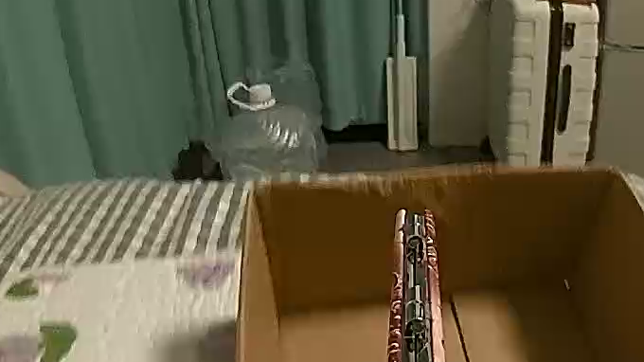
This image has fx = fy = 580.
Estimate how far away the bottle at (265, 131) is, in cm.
161.7
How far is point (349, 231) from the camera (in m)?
0.329
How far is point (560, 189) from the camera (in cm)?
33.6
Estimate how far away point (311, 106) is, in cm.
196.9
